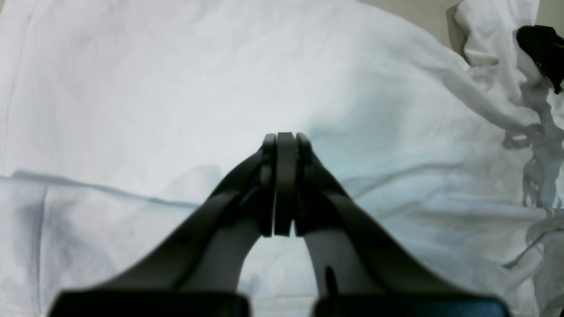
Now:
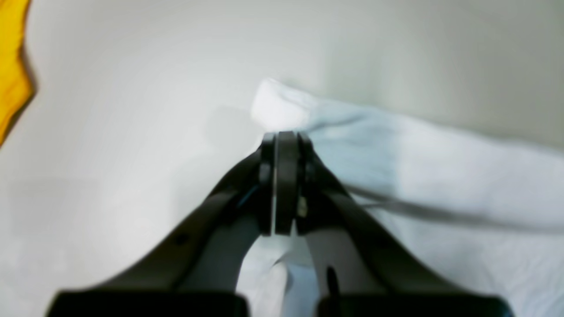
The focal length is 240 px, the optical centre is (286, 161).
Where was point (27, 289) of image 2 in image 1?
out of view
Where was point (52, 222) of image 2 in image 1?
out of view
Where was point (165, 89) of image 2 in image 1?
out of view
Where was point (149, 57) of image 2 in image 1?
out of view
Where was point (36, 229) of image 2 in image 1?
out of view
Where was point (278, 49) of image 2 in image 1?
out of view
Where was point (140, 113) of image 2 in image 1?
out of view
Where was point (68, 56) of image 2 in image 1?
out of view
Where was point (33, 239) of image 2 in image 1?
out of view
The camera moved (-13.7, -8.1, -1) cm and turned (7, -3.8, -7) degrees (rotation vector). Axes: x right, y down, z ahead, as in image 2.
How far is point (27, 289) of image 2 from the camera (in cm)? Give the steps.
Same point in image 1: out of view, so can't triangulate
Depth ≈ 14.1 cm
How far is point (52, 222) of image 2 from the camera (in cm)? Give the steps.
Same point in image 1: out of view, so can't triangulate
Depth ≈ 14.9 cm
